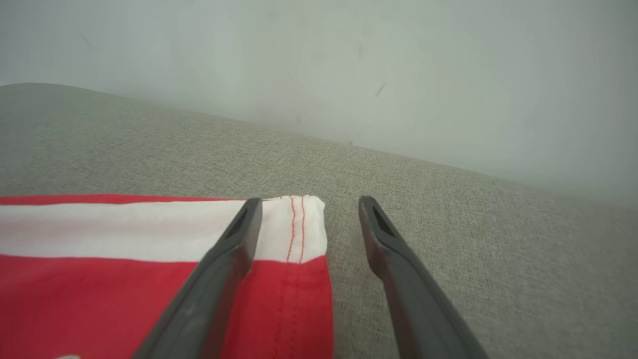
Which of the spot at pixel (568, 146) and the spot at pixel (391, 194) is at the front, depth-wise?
The spot at pixel (391, 194)
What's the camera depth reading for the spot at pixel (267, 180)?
6.7 inches
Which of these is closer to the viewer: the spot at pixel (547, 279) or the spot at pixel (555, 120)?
The spot at pixel (547, 279)
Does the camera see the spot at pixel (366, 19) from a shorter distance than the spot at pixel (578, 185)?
Yep
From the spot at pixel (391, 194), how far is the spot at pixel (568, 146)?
10.0 inches
